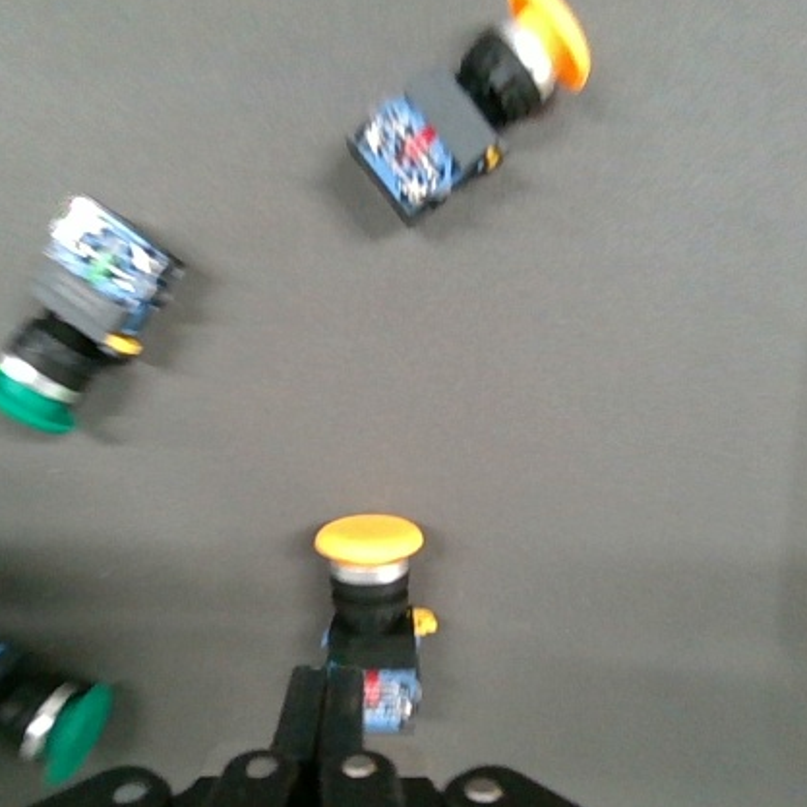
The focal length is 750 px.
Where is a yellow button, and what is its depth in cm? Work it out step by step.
Pixel: (368, 540)
Endpoints: (314, 540), (422, 540)
Size in the image = 422 - 314 = 108 px
Actual size ≈ 4.0 cm
Distance = focal length × actual size / size in the image = 750 × 4.0 / 108 = 27.8 cm
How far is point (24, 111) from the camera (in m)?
0.27
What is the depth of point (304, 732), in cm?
13.4
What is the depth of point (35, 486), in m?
0.29
